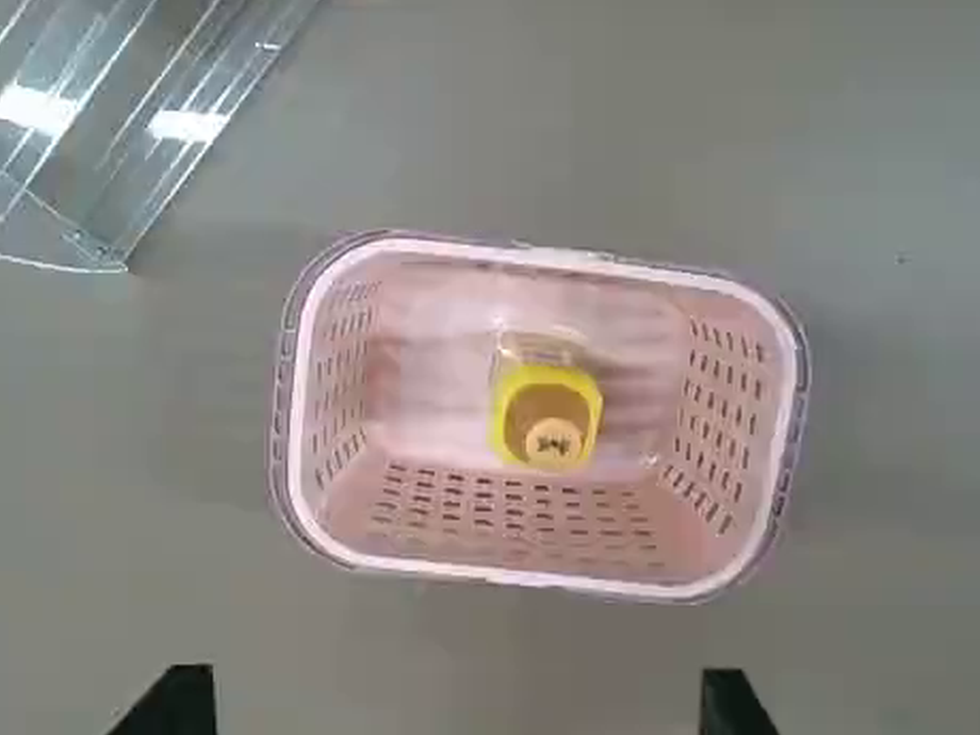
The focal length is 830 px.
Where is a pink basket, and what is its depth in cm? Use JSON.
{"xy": [346, 508], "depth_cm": 52.6}
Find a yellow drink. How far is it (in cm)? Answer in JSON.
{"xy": [544, 416], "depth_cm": 45.9}
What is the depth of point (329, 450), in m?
0.531
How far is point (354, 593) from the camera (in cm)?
67.5
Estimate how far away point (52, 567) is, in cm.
66.0
